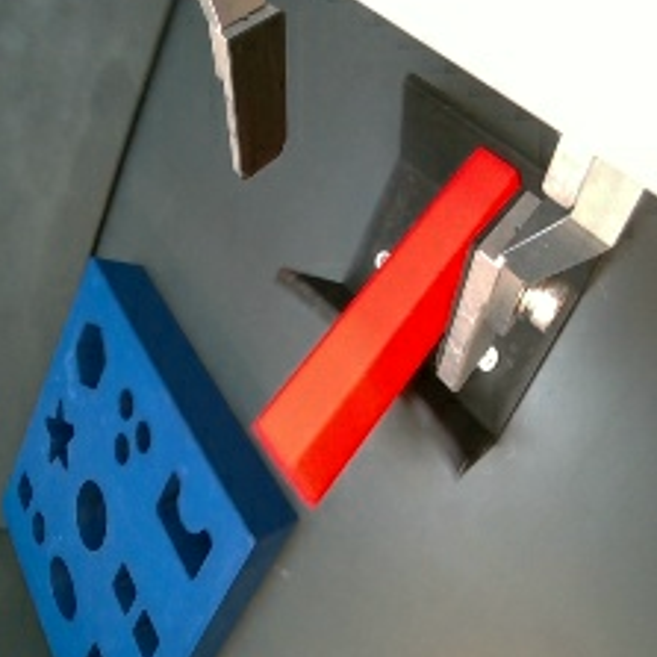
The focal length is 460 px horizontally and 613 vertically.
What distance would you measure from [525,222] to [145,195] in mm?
383

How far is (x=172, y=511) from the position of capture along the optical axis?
0.334 meters

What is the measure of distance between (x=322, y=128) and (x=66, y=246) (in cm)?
27.8

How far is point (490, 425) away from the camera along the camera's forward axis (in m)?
0.255

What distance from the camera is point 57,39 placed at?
1.261ft

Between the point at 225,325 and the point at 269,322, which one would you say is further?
the point at 225,325

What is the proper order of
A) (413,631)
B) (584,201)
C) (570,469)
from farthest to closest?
(413,631) > (570,469) > (584,201)

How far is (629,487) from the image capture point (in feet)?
0.748

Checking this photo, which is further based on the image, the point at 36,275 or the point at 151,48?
the point at 36,275

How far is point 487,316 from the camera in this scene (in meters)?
0.116

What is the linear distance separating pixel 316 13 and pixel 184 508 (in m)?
0.276

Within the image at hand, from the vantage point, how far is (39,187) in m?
0.417

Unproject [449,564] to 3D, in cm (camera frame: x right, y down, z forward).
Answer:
(7.1, 10.4, 27.1)

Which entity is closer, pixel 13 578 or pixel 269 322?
pixel 269 322

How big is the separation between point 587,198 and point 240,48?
9.2 centimetres

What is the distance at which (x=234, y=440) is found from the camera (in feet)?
1.102

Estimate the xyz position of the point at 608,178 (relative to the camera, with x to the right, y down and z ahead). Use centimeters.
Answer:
(5.3, -2.1, 8.8)

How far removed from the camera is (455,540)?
0.270m

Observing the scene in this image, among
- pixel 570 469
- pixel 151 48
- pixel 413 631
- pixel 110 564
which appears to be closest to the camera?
pixel 570 469

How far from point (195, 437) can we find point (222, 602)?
0.083 metres

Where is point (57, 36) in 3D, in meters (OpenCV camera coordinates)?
(-0.230, -0.186, 0.384)

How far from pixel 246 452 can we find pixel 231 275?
10.4 cm

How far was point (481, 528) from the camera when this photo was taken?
0.862ft
